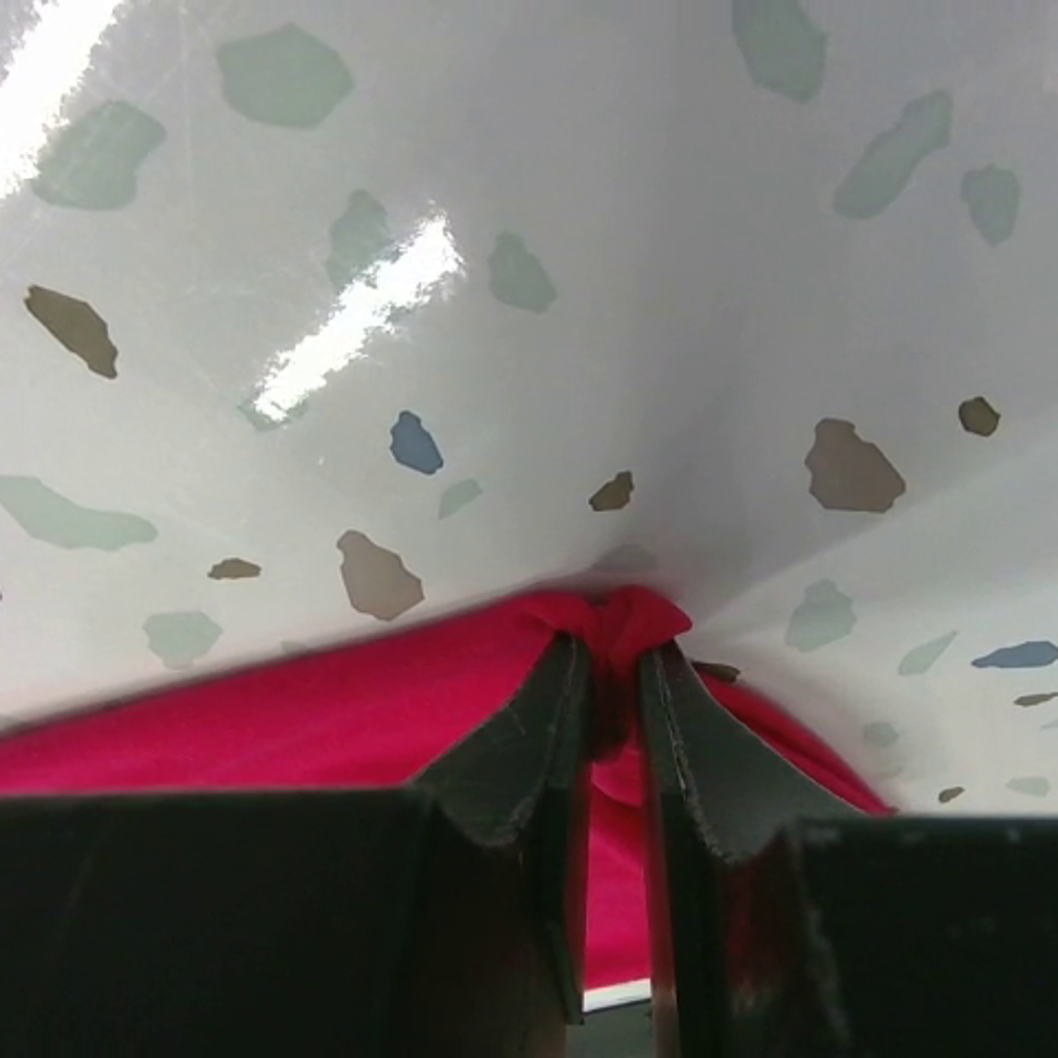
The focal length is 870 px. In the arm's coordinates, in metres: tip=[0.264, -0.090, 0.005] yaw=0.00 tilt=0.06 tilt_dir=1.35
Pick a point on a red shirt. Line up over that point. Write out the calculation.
Red shirt: at (232, 739)
Where the gripper would land: (615, 637)
Gap right in the picture ≈ -0.072 m
Gap up in the picture ≈ -0.022 m
Picture right, in the arm's axes = (cos(yaw), sin(yaw)) = (cos(0.00), sin(0.00)) = (1.000, 0.000)
Picture up, in the arm's axes = (-sin(yaw), cos(yaw)) = (0.000, 1.000)
Move = gap right × picture right + gap up × picture up = -0.072 × (1.000, 0.000) + (-0.022) × (0.000, 1.000) = (-0.072, -0.022) m
Target = tip + move = (0.264, -0.090) + (-0.072, -0.022) = (0.192, -0.112) m
Length of the move = √((-0.072)² + (-0.022)²) = 0.075 m
Lined up to begin with (within 0.02 m)? 0.075 ≥ 0.02, so no
